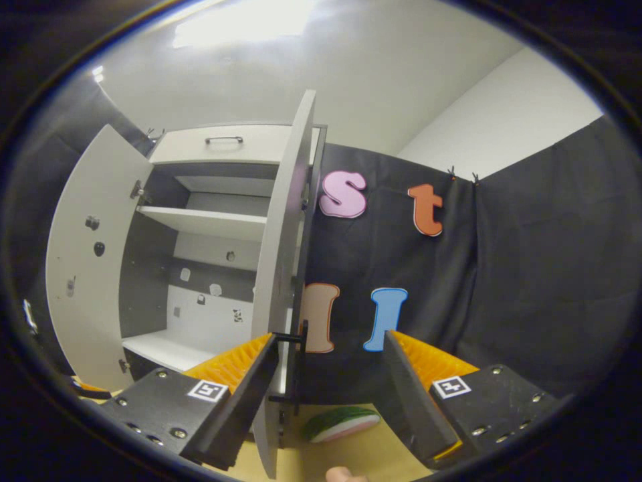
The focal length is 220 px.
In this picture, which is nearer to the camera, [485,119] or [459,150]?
[485,119]

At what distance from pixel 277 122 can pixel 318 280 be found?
0.61m

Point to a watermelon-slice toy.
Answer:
(342, 424)

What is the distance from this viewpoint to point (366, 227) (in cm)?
81.0

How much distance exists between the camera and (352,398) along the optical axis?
25.96 inches

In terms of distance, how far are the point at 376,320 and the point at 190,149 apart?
89.8 centimetres

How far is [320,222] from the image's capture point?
79.6cm

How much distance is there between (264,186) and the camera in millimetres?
630

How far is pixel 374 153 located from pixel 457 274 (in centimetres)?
71.7

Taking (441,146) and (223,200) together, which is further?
(441,146)

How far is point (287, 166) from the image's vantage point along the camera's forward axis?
7.77 inches

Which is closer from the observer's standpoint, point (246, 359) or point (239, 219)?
point (246, 359)

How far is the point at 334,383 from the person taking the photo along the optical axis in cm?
67.6

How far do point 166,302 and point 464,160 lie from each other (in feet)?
5.60

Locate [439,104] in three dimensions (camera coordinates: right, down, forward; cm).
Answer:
(88.1, -118.1, 112.6)

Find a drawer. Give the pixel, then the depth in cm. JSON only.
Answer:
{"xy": [227, 142], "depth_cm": 48.1}

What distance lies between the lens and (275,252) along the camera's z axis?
176 mm

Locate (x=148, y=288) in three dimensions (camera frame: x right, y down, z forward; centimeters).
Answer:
(-58.2, 17.4, 53.5)

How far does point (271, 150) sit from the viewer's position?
47.9cm
